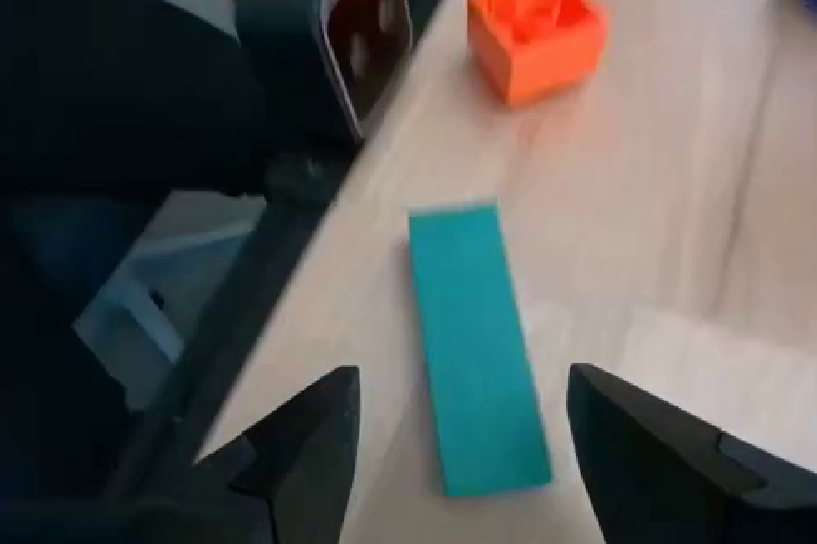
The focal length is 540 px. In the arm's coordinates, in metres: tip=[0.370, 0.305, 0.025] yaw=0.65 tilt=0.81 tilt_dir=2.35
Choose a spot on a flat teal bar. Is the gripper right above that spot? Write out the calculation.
Flat teal bar: at (479, 347)
Going straight down, the gripper lands at: (470, 405)
Offset right in the image ≈ 0.003 m
Offset up in the image ≈ 0.014 m
Image right, in the arm's axes = (cos(yaw), sin(yaw)) = (cos(0.65), sin(0.65)) = (0.796, 0.605)
Image up, in the arm's axes = (-sin(yaw), cos(yaw)) = (-0.605, 0.796)
Move = offset right · image right + offset up · image up = 0.003 · (0.796, 0.605) + 0.014 · (-0.605, 0.796) = (-0.006, 0.013) m
Target = tip + move = (0.370, 0.305) + (-0.006, 0.013) = (0.364, 0.318) m
Length of the move = √((-0.006)² + 0.013²) = 0.014 m
Lined up (within 0.02 m)? 0.014 < 0.02, so yes
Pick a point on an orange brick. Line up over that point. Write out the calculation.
Orange brick: at (538, 38)
Going straight down, the gripper lands at: (470, 405)
Offset right in the image ≈ 0.024 m
Offset up in the image ≈ 0.106 m
Image right, in the arm's axes = (cos(yaw), sin(yaw)) = (cos(0.65), sin(0.65)) = (0.796, 0.605)
Image up, in the arm's axes = (-sin(yaw), cos(yaw)) = (-0.605, 0.796)
Move = offset right · image right + offset up · image up = 0.024 · (0.796, 0.605) + 0.106 · (-0.605, 0.796) = (-0.045, 0.099) m
Target = tip + move = (0.370, 0.305) + (-0.045, 0.099) = (0.325, 0.404) m
Length of the move = √((-0.045)² + 0.099²) = 0.109 m
Lined up before moving (within 0.02 m)? 0.109 ≥ 0.02, so no
